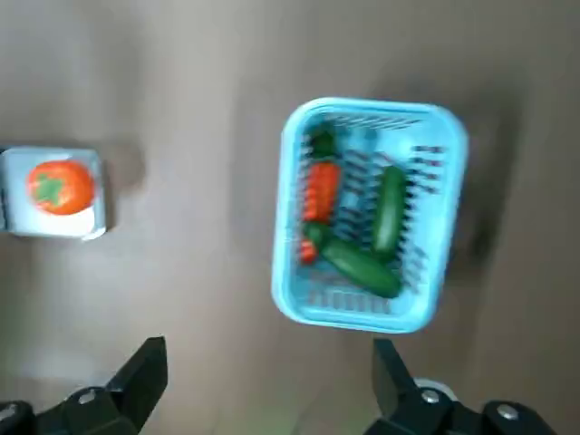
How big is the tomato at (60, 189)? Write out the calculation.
Actual size ≈ 7.7 cm
Endpoints: (60, 160), (60, 214)
Size in the image = 214 − 160 = 54 px
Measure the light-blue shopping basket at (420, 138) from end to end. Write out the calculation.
Actual size ≈ 27.1 cm
Endpoints: (360, 329), (377, 101)
Size in the image = √((377 − 360)² + (329 − 101)²) = 229 px
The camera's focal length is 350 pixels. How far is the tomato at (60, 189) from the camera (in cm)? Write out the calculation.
Distance = focal length × actual size ÷ size in the image = 350 × 7.7 ÷ 54 = 49.9 cm
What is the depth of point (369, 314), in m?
0.451
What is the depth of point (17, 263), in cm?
64.1
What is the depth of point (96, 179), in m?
0.570
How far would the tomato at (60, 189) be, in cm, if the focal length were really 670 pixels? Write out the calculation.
Distance = focal length × actual size ÷ size in the image = 670 × 7.7 ÷ 54 = 95.5 cm
